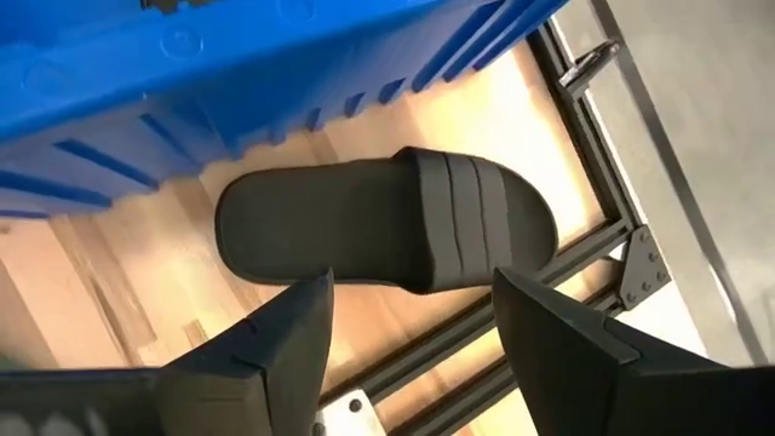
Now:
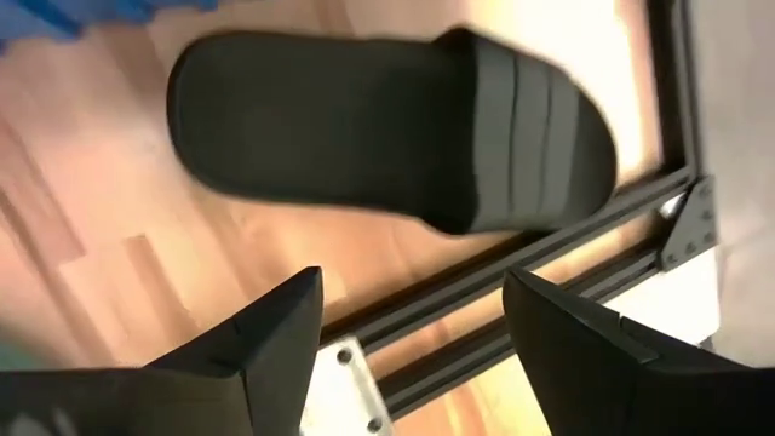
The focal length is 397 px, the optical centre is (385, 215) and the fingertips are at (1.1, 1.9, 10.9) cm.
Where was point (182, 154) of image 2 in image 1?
[225, 258]
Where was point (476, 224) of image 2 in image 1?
[436, 284]
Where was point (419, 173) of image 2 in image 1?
[392, 251]
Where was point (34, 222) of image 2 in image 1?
[123, 317]
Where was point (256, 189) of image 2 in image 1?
[276, 276]
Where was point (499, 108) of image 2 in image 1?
[440, 195]
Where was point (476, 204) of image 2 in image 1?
[433, 267]
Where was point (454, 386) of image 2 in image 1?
[458, 428]
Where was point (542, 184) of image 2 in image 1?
[486, 247]
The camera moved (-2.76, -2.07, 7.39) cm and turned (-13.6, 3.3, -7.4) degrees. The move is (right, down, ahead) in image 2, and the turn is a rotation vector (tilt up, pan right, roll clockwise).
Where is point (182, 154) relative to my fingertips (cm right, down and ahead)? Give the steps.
Match in image 1: (225, 258)
Lens distortion: small
With the camera's turn undone = (225, 258) rotated by (13.6, -3.3, 7.4) degrees = (198, 140)
Disparity in x = 198 - 182 = 16 px
Pixels from centre = 198 - 385 = -187 px
Depth = (focal length * move right - pixels from centre * move ahead) / disparity = (397 * (-2.76) - (-187) * 7.39) / 16 = (-1095.72 - (-1381.93)) / 16 = 286.21 / 16 = 17.9 cm
Right of the camera = (x - centre x) * depth / focal length = (182 - 385) * 17.9 / 397 = -9.2 cm
Down from the camera = (y - centre y) * depth / focal length = (154 - 215) * 17.9 / 397 = -2.8 cm
From the fingertips = (right, down, depth) - fingertips = (-9.2, -2.8, 17.9) - (1.1, 1.9, 10.9) = (-10.3, -4.7, 7.0) cm
If I closed now, would that point be between the fingertips? no
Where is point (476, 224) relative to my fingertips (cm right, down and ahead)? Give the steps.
Match in image 1: (436, 284)
Lens distortion: small
With the camera's turn undone = (436, 284) rotated by (13.6, -3.3, 7.4) degrees = (409, 194)
Disparity in x = 409 - 476 = -67 px
Pixels from centre = 409 - 385 = 24 px
Depth = (focal length * move right - pixels from centre * move ahead) / disparity = (397 * (-2.76) - 24 * 7.39) / (-67) = (-1095.72 - 177.36) / (-67) = -1273.08 / (-67) = 19.0 cm
Right of the camera = (x - centre x) * depth / focal length = (476 - 385) * 19.0 / 397 = 4.4 cm
Down from the camera = (y - centre y) * depth / focal length = (224 - 215) * 19.0 / 397 = 0.4 cm
From the fingertips = (right, down, depth) - fingertips = (4.4, 0.4, 19.0) - (1.1, 1.9, 10.9) = (3.3, -1.5, 8.1) cm
If I closed now, would that point be between the fingertips? no
